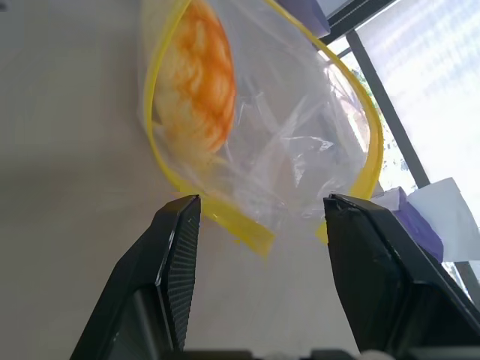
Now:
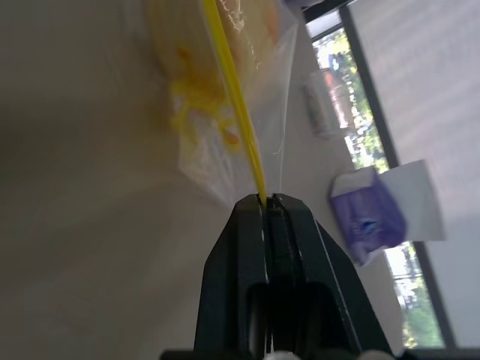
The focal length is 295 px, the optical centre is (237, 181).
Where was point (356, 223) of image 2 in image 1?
hidden
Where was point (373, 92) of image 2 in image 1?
[390, 111]
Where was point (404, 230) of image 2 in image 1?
[442, 252]
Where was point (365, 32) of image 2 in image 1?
[375, 54]
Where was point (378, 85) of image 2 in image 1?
[395, 103]
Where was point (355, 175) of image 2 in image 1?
[382, 198]
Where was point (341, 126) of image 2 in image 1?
[362, 151]
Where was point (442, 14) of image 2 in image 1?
[450, 28]
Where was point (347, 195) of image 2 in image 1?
hidden
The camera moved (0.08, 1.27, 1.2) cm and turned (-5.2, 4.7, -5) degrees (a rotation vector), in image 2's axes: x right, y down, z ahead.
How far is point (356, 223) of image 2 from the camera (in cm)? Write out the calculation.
Same point in image 1: hidden, so can't triangulate
Depth by eye ≈ 39.4 cm
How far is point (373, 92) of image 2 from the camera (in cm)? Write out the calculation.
Same point in image 1: (390, 111)
Lens distortion: small
Without the rotation = (390, 111) rotated by (5.2, -4.7, 5) degrees = (370, 98)
Disparity in y = 98 - 92 = 6 px, too small to triangulate
Depth by eye ≈ 78.4 cm
